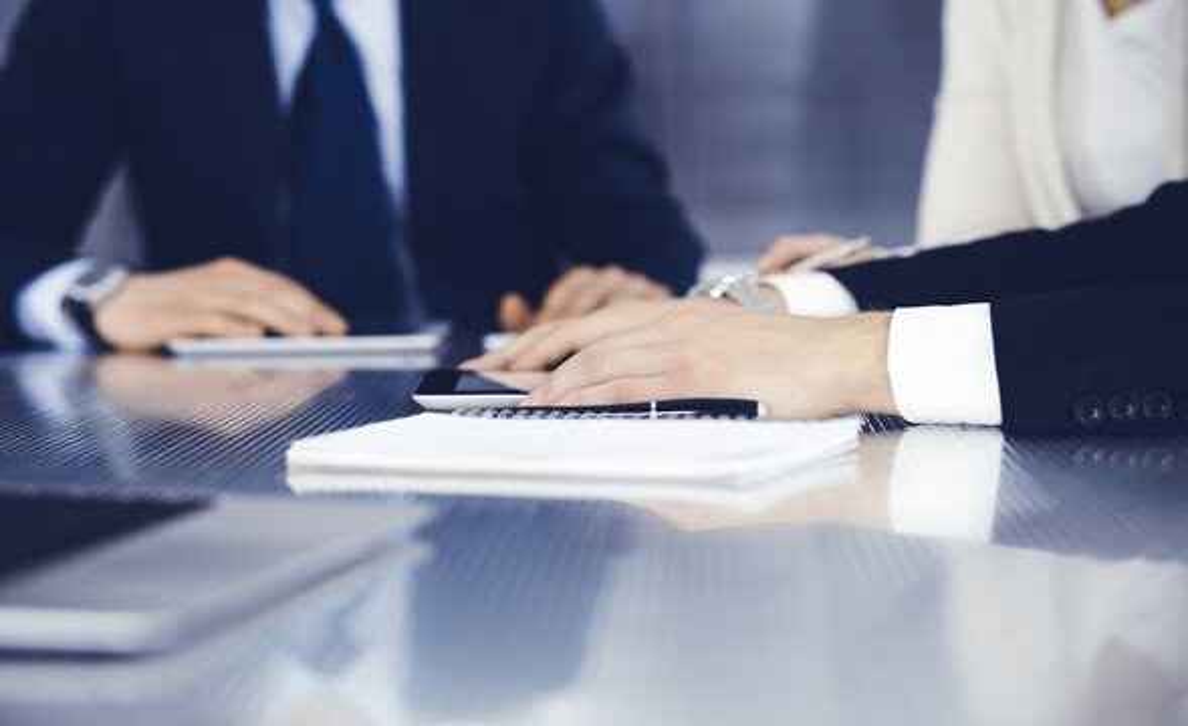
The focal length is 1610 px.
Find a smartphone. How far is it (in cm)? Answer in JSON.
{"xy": [474, 390], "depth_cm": 71.1}
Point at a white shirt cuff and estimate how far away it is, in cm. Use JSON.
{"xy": [944, 366], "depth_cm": 66.6}
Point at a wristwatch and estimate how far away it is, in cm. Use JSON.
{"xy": [737, 291], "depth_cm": 87.3}
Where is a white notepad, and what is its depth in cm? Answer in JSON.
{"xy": [579, 458], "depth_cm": 56.8}
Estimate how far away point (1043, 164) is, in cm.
125.5
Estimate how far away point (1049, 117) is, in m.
1.26
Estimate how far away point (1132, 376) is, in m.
0.65
